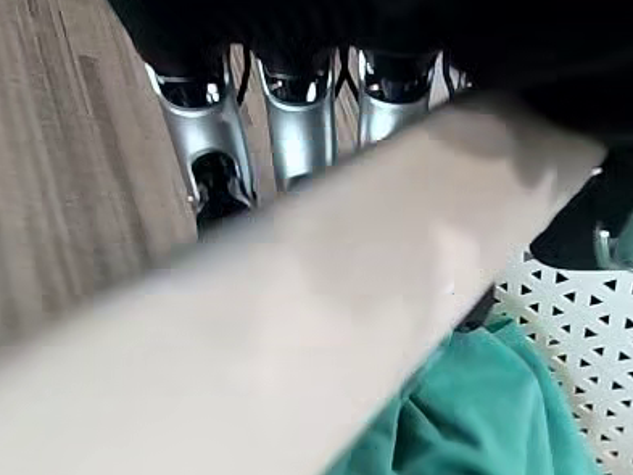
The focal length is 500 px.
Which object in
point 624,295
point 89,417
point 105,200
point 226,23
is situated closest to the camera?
point 89,417

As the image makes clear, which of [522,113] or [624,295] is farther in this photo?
[624,295]

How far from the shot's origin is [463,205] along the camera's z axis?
0.07 metres

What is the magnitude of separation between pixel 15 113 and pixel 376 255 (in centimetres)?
78.0

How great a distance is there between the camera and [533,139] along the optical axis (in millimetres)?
73

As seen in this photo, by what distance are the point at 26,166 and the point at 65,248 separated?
115 millimetres

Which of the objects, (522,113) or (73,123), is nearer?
(522,113)

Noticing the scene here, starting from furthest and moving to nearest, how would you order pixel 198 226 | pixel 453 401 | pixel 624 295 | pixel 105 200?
pixel 105 200 > pixel 624 295 > pixel 453 401 > pixel 198 226

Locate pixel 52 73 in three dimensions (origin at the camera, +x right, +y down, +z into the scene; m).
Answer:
(-0.367, -0.226, 0.779)

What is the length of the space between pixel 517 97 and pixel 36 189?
0.72 m

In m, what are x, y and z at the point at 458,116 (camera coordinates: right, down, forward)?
(0.020, -0.017, 0.071)

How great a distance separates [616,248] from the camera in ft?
0.28

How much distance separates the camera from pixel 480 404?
0.561ft

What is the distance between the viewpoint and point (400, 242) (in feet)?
0.20

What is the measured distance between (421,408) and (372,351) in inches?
4.65

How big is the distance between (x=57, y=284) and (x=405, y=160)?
67.0cm

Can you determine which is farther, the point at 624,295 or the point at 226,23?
the point at 624,295

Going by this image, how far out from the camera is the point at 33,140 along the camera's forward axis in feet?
2.34

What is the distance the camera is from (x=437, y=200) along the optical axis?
2.59 inches

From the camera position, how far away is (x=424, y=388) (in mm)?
168

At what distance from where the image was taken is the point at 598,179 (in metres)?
0.08

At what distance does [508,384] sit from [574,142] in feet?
0.45

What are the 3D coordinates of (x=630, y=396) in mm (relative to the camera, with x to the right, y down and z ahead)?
(147, 74, 217)
